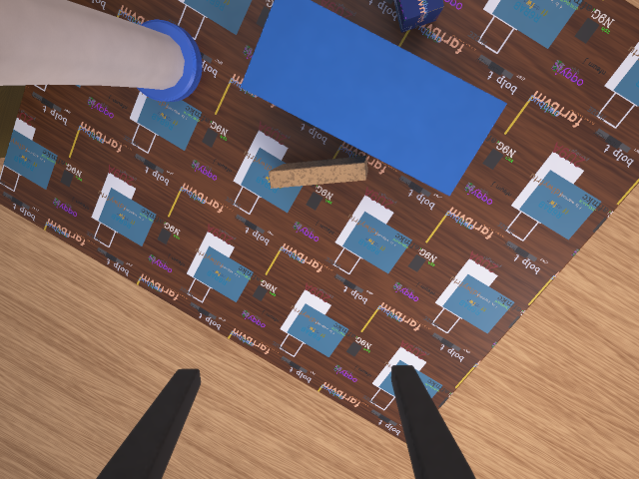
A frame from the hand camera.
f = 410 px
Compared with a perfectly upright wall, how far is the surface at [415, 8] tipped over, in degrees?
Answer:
90
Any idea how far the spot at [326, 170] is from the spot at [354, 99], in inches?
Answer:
3.1
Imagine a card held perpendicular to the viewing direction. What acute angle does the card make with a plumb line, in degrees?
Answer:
71
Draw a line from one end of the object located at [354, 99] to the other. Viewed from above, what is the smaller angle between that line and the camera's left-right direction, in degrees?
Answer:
26
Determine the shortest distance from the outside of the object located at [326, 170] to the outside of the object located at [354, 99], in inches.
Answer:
0.4
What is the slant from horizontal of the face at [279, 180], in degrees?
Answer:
0
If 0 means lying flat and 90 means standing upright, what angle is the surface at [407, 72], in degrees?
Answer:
0
